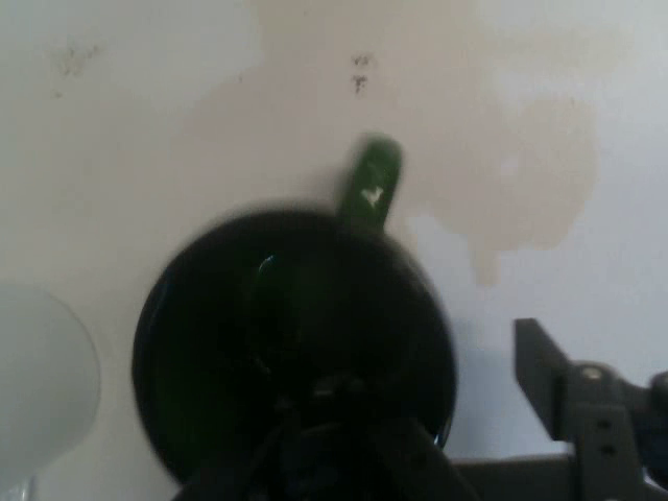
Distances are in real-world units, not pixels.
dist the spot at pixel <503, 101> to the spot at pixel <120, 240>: 174 millimetres
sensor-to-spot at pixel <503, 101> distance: 254 millimetres
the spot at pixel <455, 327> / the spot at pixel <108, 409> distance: 161 millimetres
